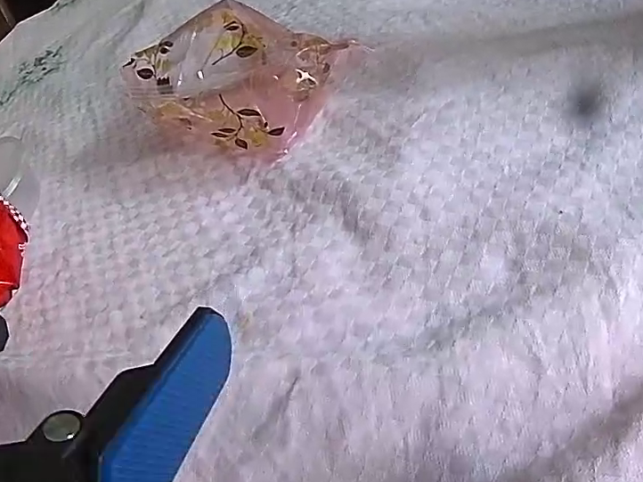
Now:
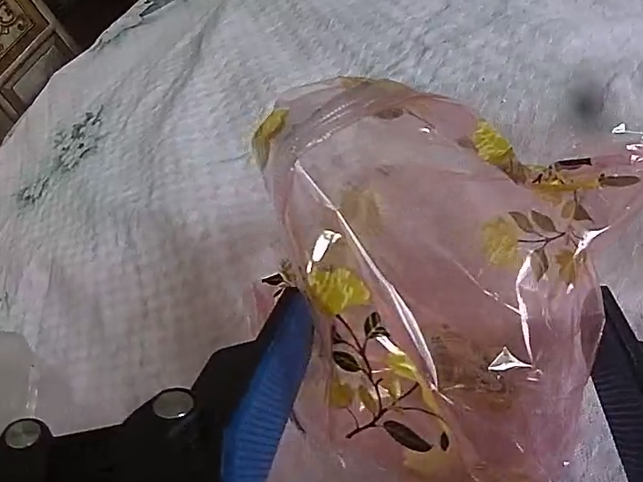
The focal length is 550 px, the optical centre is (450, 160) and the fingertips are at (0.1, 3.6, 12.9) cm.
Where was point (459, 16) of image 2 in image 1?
out of view
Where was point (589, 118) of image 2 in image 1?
[369, 34]
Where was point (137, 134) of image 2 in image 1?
[92, 60]
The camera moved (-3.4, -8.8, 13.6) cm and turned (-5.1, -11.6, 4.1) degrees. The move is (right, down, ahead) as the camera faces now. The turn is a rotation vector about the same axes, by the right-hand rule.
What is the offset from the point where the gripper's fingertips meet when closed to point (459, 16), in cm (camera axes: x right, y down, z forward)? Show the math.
Match in image 1: out of view, so can't triangulate
Depth ≈ 25.4 cm
Right of the camera ≈ 0.4 cm
Down from the camera ≈ -6.8 cm
From the fingertips = (right, down, depth) - fingertips = (0.4, -6.8, 25.4) - (0.1, 3.6, 12.9) = (0.3, -10.4, 12.5) cm
Between the fingers? no
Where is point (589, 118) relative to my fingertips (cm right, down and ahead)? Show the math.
Match in image 1: (369, 34)
Lens distortion: small
Corrected for the turn = (369, 34) rotated by (5.1, 11.6, -4.1) degrees = (470, -15)
Disparity in y = -15 - 118 = -133 px
Pixels from centre = -15 - 160 = -175 px
Depth = (focal length × move down - pixels from centre × move ahead) / disparity = (550 × (-8.8) - (-175) × 13.6) / (-133) = (-4840 - (-2380)) / (-133) = -2460 / (-133) = 18.5 cm
Right of the camera = (x - centre x) × depth / focal length = (589 - 450) × 18.5 / 550 = 4.7 cm
Down from the camera = (y - centre y) × depth / focal length = (118 - 160) × 18.5 / 550 = -1.4 cm
From the fingertips = (right, down, depth) - fingertips = (4.7, -1.4, 18.5) - (0.1, 3.6, 12.9) = (4.6, -5.0, 5.6) cm
Between the fingers? no
